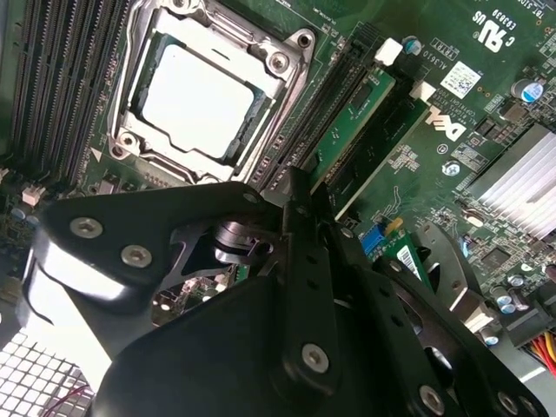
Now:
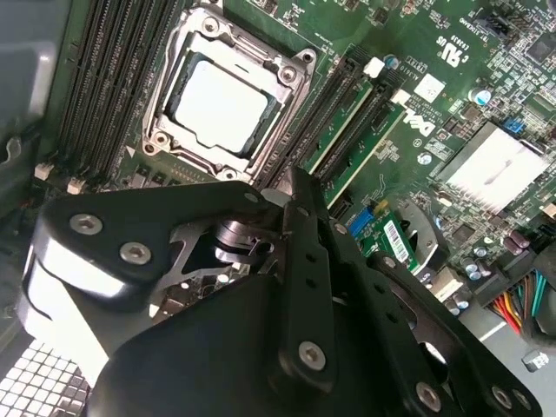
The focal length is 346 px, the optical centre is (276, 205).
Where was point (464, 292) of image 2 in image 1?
[493, 325]
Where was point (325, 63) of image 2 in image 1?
[326, 48]
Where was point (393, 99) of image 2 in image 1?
[412, 94]
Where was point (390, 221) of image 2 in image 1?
[405, 247]
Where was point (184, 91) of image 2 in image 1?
[151, 83]
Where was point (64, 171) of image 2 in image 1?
[19, 177]
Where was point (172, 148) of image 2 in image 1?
[142, 152]
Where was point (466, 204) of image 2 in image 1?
[500, 224]
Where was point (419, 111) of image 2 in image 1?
[446, 109]
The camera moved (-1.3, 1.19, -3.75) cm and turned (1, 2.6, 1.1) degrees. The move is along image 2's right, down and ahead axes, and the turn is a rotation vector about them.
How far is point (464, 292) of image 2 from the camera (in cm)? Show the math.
In image 1: (493, 325)
Lens distortion: small
With the camera's turn undone = (493, 325) rotated by (-1, -2.6, -1.1) degrees = (475, 325)
Shift in y = 325 - 292 = 33 px
Pixels from centre = 325 - 205 = 120 px
Depth = (focal length × move down - pixels from centre × move ahead) / shift = (346 × 1.19 - 120 × (-3.75)) / 33 = (411.74 - (-450)) / 33 = 861.74 / 33 = 26.1 cm
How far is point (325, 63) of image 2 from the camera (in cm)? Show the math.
In image 1: (326, 48)
Lens distortion: small
With the camera's turn undone = (326, 48) rotated by (-1, -2.6, -1.1) degrees = (307, 55)
Shift in x = 307 - 325 = -18 px
Pixels from centre = 307 - 276 = 31 px
Depth = (focal length × move right - pixels from centre × move ahead) / shift = (346 × (-1.3) - 31 × (-3.75)) / (-18) = (-449.8 - (-116.25)) / (-18) = -333.55 / (-18) = 18.5 cm
